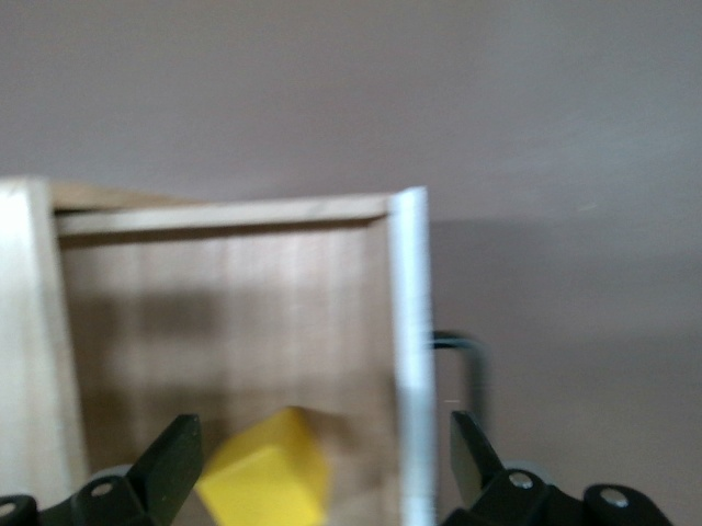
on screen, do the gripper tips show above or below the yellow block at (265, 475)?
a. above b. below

a

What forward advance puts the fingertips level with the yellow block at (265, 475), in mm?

16 mm.

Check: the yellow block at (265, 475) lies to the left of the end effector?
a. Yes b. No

a

